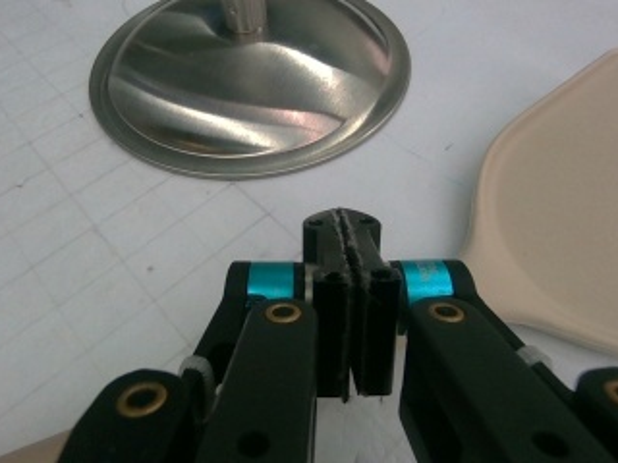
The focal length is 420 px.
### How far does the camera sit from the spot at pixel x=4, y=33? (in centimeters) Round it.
21

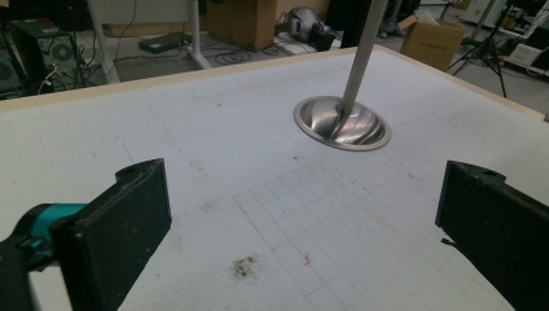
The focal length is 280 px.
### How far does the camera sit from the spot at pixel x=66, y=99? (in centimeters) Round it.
40

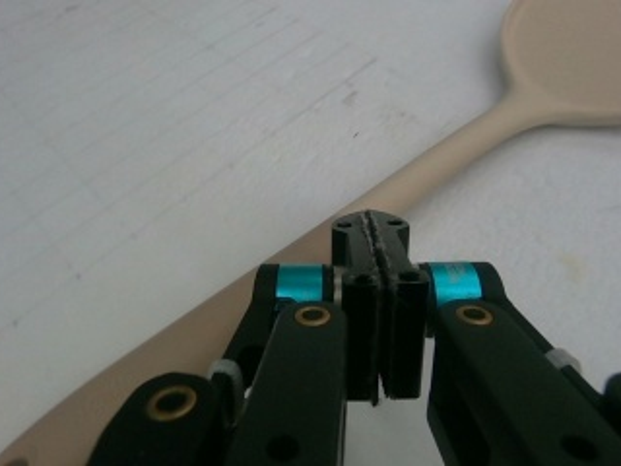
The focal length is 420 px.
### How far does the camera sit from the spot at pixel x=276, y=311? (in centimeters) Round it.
8

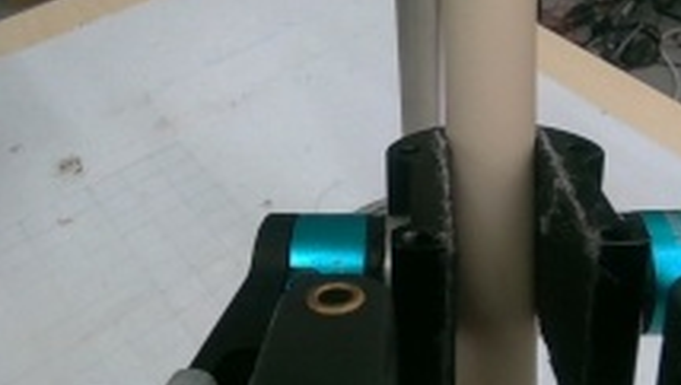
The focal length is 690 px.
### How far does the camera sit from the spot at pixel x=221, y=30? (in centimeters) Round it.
64

